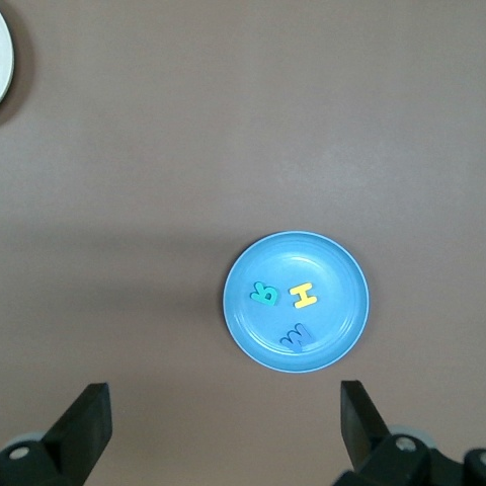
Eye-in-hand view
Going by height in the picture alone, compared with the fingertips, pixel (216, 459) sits lower.
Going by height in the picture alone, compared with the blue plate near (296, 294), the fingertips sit lower.
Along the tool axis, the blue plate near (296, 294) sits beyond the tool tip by 381 millimetres.
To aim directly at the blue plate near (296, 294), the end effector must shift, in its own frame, down.
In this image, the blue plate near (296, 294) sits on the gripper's right.
